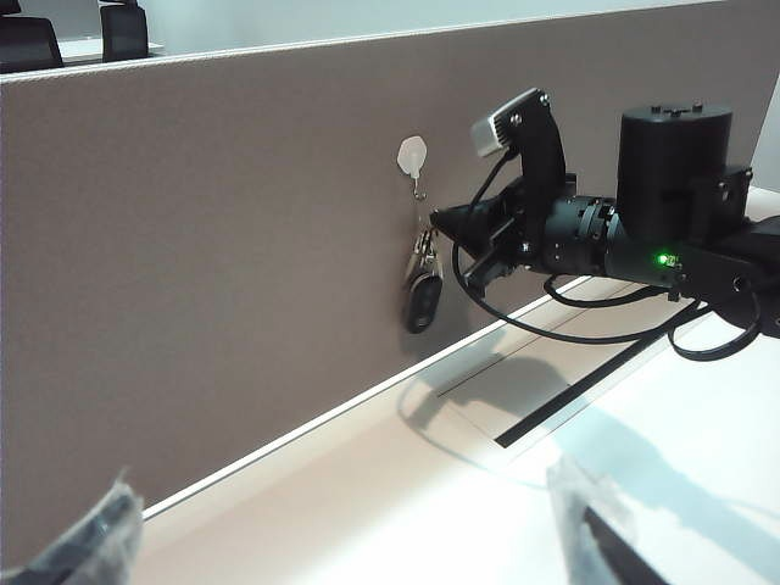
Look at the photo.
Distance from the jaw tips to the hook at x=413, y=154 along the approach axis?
I'd say 39.8 centimetres.

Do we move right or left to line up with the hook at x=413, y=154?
The hook at x=413, y=154? right.

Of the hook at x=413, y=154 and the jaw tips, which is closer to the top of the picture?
The hook at x=413, y=154 is closer to the top edge than the jaw tips.

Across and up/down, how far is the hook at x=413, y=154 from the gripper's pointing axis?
It's 1.7 centimetres right and 4.3 centimetres down in the gripper's frame.

